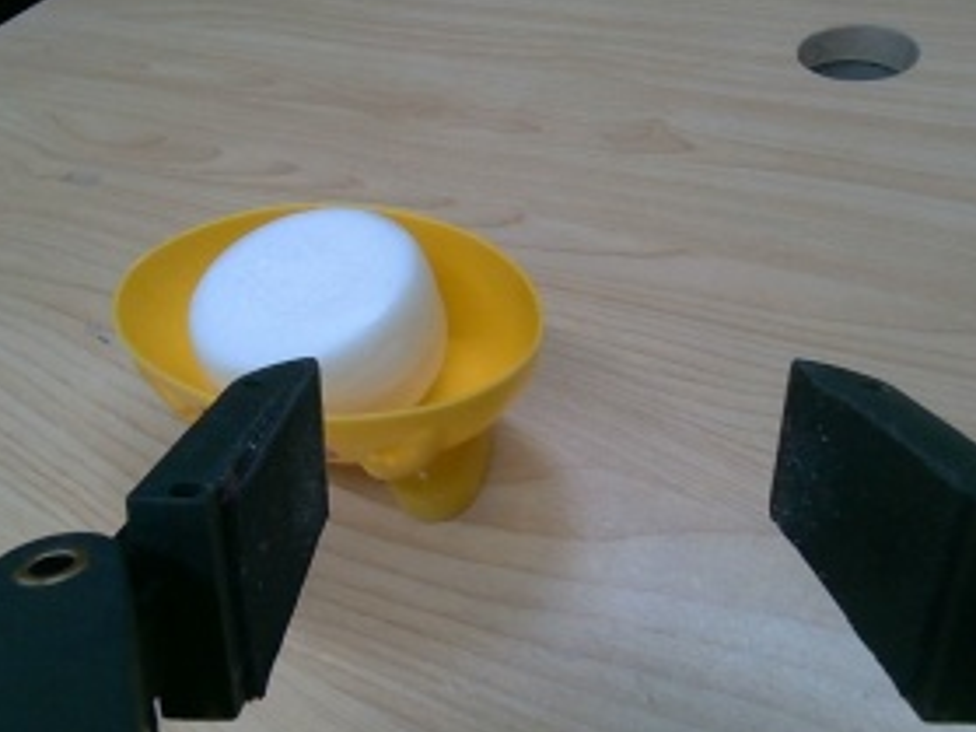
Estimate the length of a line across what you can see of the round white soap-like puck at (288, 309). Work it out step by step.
Physical size ≈ 6.5 cm
Opposite edges: (190, 309), (442, 309)
Apparent size = 442 - 190 = 252 px
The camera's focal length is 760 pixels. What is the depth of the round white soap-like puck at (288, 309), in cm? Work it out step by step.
Depth = focal length · physical size / apparent size = 760 · 6.5 / 252 = 19.6 cm
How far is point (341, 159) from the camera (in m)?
0.35
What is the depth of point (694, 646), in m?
0.18
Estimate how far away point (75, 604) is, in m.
0.06
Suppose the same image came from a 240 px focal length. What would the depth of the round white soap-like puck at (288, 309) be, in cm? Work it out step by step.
Depth = focal length · physical size / apparent size = 240 · 6.5 / 252 = 6.2 cm
